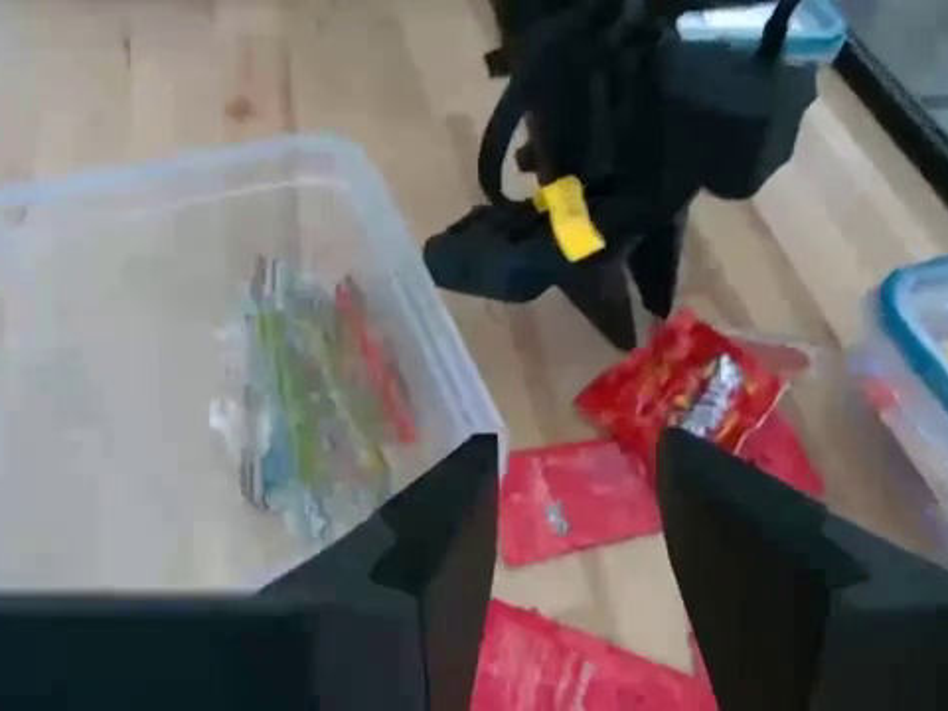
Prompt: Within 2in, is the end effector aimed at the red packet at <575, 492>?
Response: Nope.

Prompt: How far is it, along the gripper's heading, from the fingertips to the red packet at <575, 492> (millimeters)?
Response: 136mm.

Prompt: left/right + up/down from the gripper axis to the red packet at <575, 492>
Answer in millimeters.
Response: 10mm to the right / 91mm down.

